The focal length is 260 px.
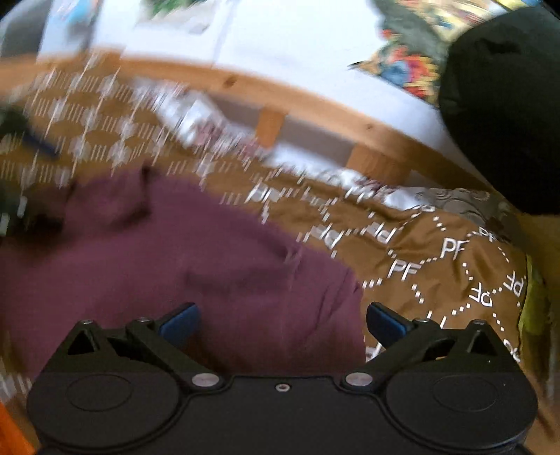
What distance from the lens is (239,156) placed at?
40.7cm

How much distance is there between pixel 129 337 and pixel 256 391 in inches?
2.12

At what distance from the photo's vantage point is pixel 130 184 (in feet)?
0.92

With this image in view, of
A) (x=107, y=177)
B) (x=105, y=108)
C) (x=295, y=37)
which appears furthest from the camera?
(x=295, y=37)

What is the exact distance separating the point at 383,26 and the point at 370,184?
0.35 m

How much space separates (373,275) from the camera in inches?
10.90

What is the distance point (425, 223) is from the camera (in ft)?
0.95

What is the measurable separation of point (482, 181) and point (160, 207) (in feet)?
1.86

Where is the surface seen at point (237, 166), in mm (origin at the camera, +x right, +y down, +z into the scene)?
(-68, -110, 372)

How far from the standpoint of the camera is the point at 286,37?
429 mm

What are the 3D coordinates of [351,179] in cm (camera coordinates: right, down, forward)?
(11.7, -10.8, 43.7)

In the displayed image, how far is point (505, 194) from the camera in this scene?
0.24 m

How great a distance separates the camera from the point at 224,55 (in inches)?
18.59

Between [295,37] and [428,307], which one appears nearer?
[428,307]

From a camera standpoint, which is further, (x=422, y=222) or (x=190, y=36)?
(x=190, y=36)

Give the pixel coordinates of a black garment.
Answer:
(507,105)

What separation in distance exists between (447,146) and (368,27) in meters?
0.30

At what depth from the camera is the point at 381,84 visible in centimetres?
43.6
